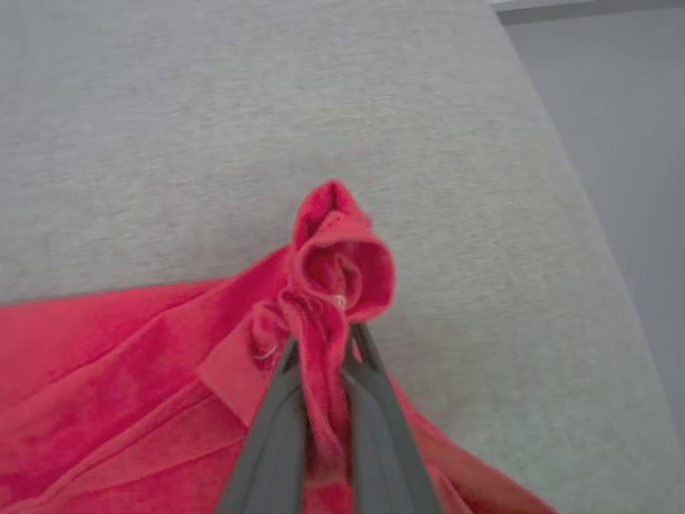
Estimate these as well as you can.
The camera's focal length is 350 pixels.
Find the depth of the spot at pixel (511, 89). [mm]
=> 242
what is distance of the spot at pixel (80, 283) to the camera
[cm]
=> 16.8
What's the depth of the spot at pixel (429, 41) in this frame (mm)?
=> 256
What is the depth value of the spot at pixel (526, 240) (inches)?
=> 8.0
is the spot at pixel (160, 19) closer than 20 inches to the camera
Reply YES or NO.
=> YES.
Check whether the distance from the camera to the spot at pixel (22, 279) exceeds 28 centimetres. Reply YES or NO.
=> NO.
